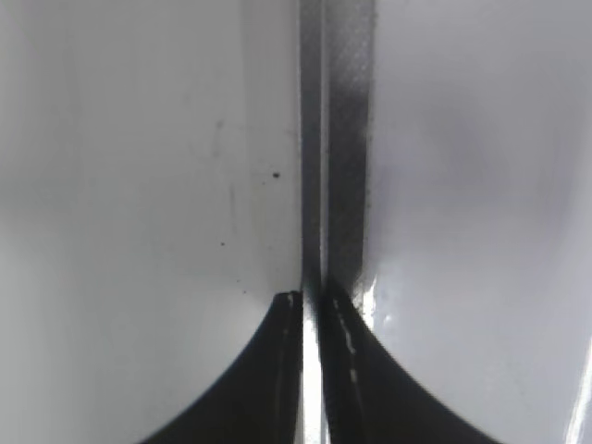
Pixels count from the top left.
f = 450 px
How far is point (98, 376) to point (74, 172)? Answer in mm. 59 mm
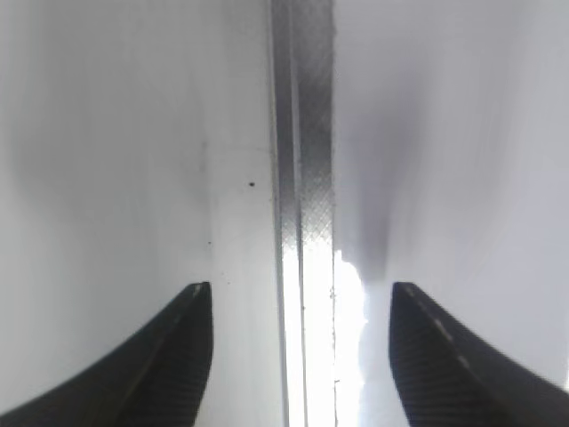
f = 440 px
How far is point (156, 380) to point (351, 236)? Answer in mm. 84 mm
